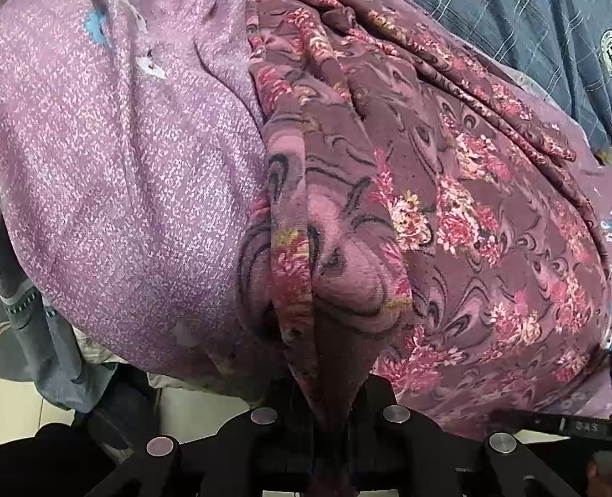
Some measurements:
The actual distance between the surface at (466, 71) and the surface at (367, 36) is close to 0.137 metres.
Ranking the surface at (303, 419) and the surface at (157, 345) by depth, the farther comes out as the surface at (157, 345).
The photo places the surface at (135, 238) at a depth of 0.126 metres.
The surface at (512, 201) is at a depth of 0.215 metres.
The straight-line distance between the surface at (157, 345) and the surface at (512, 201) is 0.247 metres.
From the camera's viewpoint, the farther of the surface at (235, 16) and the surface at (367, 36) is the surface at (367, 36).
Measured in 3D, the distance from the surface at (303, 419) to the surface at (235, 16) is 0.229 metres.
